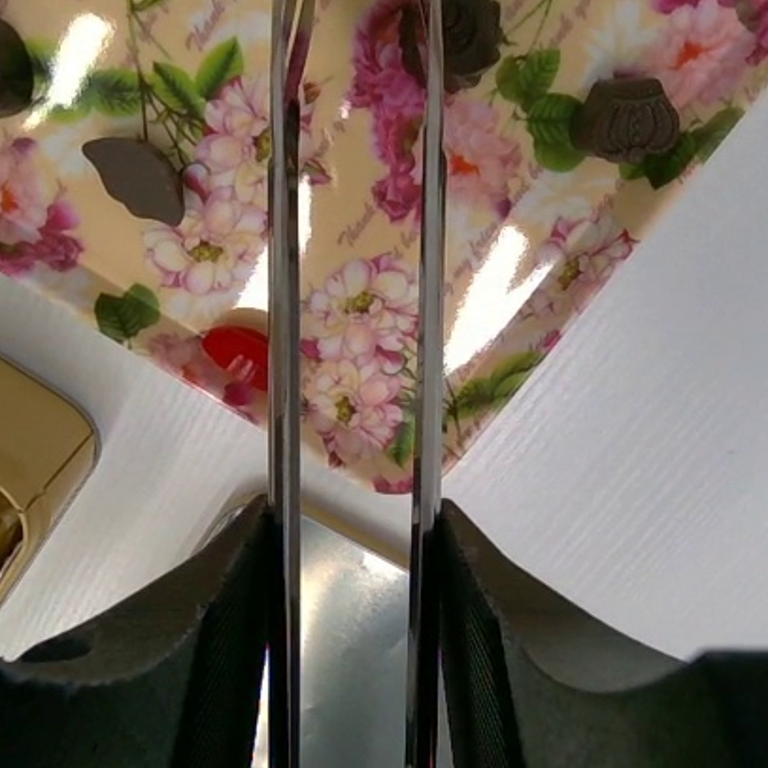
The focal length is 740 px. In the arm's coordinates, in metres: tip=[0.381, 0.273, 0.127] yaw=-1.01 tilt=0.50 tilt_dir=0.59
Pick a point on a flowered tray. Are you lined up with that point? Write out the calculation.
Flowered tray: pixel (172, 38)
Going straight down, the gripper lands at: (364, 359)
Error right in the image ~ -0.055 m
Error up in the image ~ 0.095 m
Image right, in the arm's axes = (cos(yaw), sin(yaw)) = (cos(-1.01), sin(-1.01)) = (0.532, -0.847)
Image up, in the arm's axes = (-sin(yaw), cos(yaw)) = (0.847, 0.532)
Move = error right * image right + error up * image up = -0.055 * (0.532, -0.847) + 0.095 * (0.847, 0.532) = (0.051, 0.097) m
New position = tip + move = (0.381, 0.273) + (0.051, 0.097) = (0.432, 0.370) m
Length of the move = sqrt(0.051**2 + 0.097**2) = 0.110 m
Lined up (within 0.02 m)? 0.110 >= 0.02, so no
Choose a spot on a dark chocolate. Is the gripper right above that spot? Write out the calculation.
Dark chocolate: pixel (144, 183)
Going straight down, the gripper lands at: (364, 359)
Error right in the image ~ -0.064 m
Error up in the image ~ 0.057 m
Image right, in the arm's axes = (cos(yaw), sin(yaw)) = (cos(-1.01), sin(-1.01)) = (0.532, -0.847)
Image up, in the arm's axes = (-sin(yaw), cos(yaw)) = (0.847, 0.532)
Move = error right * image right + error up * image up = -0.064 * (0.532, -0.847) + 0.057 * (0.847, 0.532) = (0.014, 0.085) m
New position = tip + move = (0.381, 0.273) + (0.014, 0.085) = (0.395, 0.358) m
Length of the move = sqrt(0.014**2 + 0.085**2) = 0.086 m
Lined up (within 0.02 m)? 0.086 >= 0.02, so no
